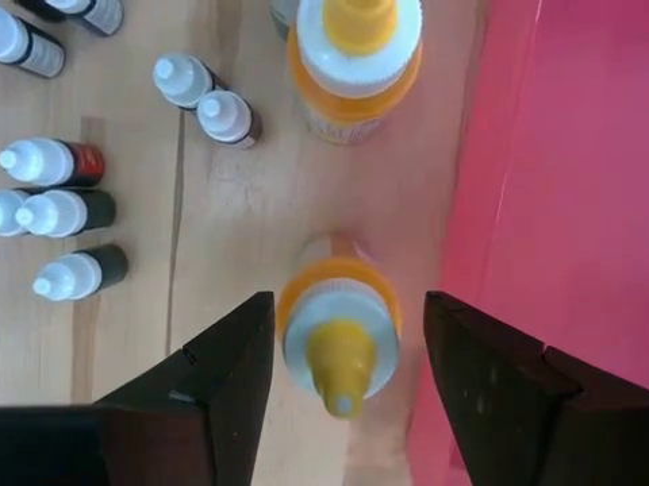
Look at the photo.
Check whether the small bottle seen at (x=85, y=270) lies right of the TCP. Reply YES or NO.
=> NO.
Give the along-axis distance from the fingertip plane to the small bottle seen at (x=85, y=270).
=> 5.5 cm.
